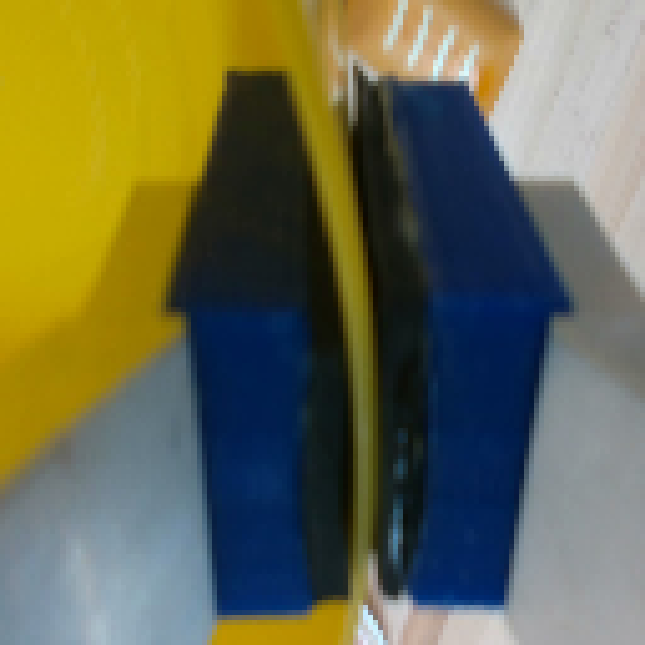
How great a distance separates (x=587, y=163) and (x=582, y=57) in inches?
1.88

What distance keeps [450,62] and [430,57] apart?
0.011m

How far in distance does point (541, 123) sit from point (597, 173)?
0.141ft

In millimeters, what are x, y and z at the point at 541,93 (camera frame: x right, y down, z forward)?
(126, -98, 361)

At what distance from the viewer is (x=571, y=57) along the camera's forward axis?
353mm

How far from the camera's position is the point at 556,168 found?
37.7 cm

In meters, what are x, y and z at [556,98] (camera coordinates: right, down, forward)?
(0.135, -0.096, 0.362)

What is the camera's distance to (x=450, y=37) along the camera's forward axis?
1.090ft

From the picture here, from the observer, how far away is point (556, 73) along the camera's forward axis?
356mm

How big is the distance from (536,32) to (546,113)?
0.035 meters

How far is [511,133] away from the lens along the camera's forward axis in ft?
1.216

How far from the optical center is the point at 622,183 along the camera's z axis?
378mm

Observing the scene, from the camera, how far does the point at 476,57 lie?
1.098 ft

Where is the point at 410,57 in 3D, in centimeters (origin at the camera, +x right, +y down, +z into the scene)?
(4.7, -10.5, 33.5)

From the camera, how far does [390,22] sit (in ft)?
1.085

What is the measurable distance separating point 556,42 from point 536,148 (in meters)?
0.046

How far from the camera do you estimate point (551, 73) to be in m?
0.357
